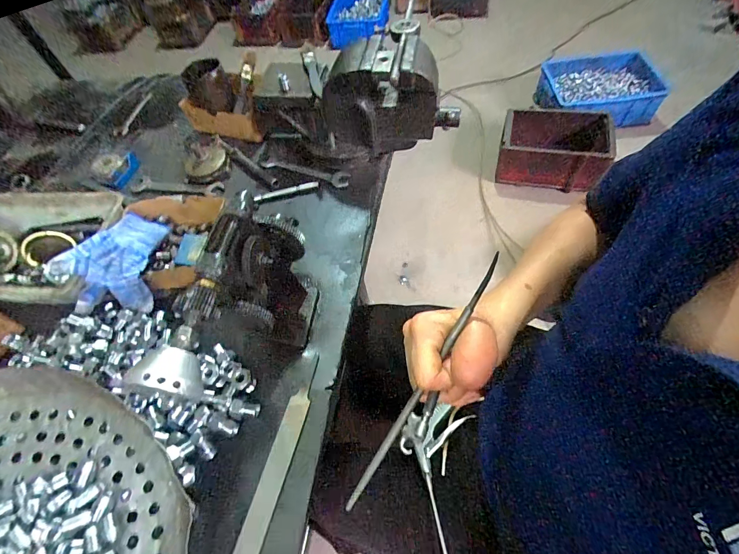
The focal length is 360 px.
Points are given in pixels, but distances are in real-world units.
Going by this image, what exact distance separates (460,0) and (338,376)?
277.4 centimetres

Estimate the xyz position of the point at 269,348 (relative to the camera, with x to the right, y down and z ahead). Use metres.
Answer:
(-0.124, 0.088, 0.442)

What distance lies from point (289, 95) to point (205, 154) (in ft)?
0.62

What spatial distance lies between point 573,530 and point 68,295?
25.25 inches

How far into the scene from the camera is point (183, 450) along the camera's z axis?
1.203ft

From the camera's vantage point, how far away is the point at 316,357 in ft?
1.42

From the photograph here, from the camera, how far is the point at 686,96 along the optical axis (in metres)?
1.45

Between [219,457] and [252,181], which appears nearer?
[219,457]

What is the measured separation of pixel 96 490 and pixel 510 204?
1.40 m

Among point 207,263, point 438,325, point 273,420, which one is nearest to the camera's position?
point 438,325

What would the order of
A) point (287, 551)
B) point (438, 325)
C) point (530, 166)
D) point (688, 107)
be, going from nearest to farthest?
point (438, 325) < point (287, 551) < point (530, 166) < point (688, 107)

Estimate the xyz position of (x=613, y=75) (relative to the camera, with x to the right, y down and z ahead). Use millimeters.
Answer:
(1030, -852, 1503)

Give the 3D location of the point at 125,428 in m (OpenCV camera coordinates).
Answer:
(-0.243, 0.151, 0.355)

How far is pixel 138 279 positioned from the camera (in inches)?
18.44

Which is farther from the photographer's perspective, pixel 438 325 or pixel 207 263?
pixel 207 263

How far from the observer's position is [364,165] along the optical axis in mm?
622

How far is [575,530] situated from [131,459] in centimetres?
43.8

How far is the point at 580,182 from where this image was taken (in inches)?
51.49

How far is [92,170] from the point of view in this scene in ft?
2.10

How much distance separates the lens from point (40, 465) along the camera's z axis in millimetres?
345

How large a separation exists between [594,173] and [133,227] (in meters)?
1.42

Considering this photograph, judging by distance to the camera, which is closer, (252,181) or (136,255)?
(136,255)

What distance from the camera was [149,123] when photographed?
0.72 meters
